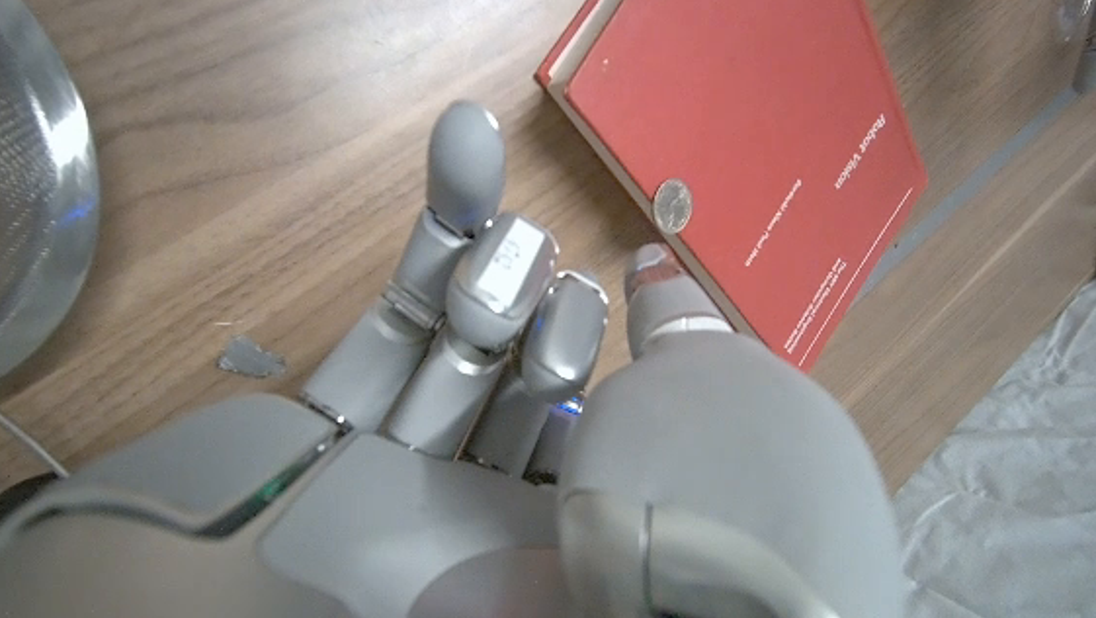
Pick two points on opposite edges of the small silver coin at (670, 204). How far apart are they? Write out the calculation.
Physical size ≈ 2.4 cm
Endpoints: (660, 184), (683, 229)
Size in the image = √((683 - 660)² + (229 - 184)²) = 51 px
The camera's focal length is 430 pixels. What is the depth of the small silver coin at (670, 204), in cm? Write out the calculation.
Distance = focal length · physical size / size in the image = 430 · 2.4 / 51 = 20.2 cm
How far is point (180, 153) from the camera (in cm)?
15.7
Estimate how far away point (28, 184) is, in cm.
12.0
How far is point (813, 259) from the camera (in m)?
0.264
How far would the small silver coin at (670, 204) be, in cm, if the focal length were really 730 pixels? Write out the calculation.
Distance = focal length · physical size / size in the image = 730 · 2.4 / 51 = 34.4 cm
